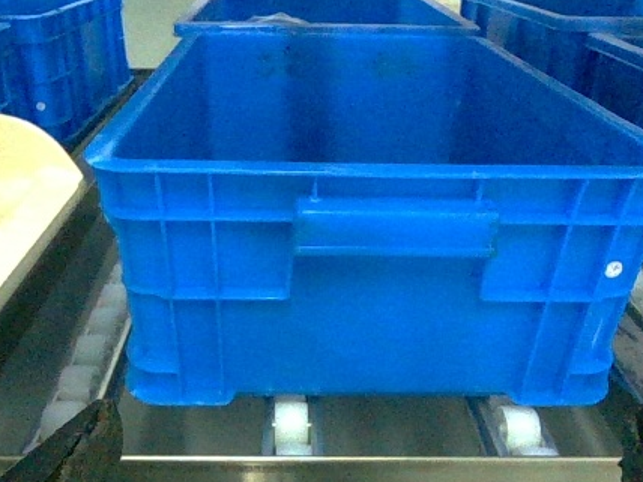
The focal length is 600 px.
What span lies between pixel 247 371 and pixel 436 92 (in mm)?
468

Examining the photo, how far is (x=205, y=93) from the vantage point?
693 mm

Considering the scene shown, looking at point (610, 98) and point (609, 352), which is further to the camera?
point (610, 98)

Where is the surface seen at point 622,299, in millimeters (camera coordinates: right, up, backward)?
(179, -35, -365)

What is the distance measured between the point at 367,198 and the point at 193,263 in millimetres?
102

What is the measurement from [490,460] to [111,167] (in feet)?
0.837

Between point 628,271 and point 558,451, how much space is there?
129 millimetres

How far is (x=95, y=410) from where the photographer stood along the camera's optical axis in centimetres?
9.2

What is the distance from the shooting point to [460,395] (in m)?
0.399

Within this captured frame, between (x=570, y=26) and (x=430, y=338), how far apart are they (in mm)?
565

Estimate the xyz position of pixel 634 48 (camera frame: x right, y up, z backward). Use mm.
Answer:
(333, 205, -669)

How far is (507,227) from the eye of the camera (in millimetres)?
327

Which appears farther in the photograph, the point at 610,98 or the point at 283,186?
the point at 610,98

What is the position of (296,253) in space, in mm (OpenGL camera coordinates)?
(-13, -6, -314)

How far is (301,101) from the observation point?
2.339 ft

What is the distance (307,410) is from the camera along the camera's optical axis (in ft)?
1.291

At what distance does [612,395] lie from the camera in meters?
0.416

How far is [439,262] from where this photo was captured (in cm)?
33.5

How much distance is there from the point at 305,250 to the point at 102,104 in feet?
2.464

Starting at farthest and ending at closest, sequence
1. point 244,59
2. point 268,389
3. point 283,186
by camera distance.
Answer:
point 244,59
point 268,389
point 283,186

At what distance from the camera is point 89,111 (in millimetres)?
899

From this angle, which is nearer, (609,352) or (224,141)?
(609,352)

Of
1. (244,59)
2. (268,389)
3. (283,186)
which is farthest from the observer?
(244,59)
